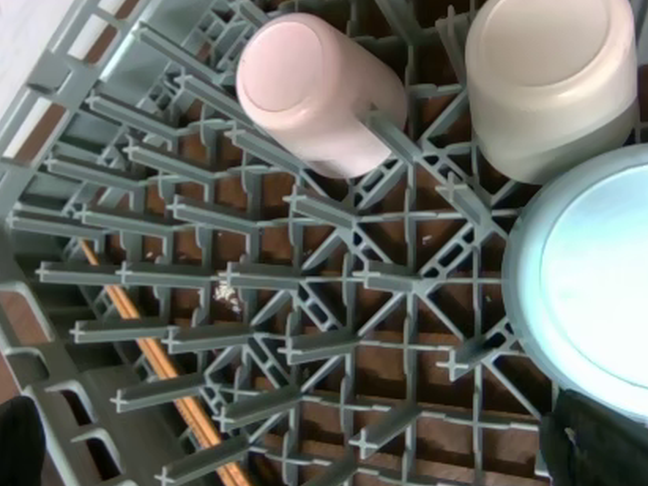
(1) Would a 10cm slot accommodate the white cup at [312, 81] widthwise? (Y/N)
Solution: Y
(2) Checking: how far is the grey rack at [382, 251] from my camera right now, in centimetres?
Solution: From the viewpoint of this photo, the grey rack at [382, 251] is 31.0cm away.
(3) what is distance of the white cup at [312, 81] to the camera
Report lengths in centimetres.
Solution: The z-distance from the camera to the white cup at [312, 81] is 23.6cm.
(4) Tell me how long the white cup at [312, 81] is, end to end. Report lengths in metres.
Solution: The estimated length of the white cup at [312, 81] is 0.091m.
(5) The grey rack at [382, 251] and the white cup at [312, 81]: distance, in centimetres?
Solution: The 3D distance between the grey rack at [382, 251] and the white cup at [312, 81] comes to 11.7cm.
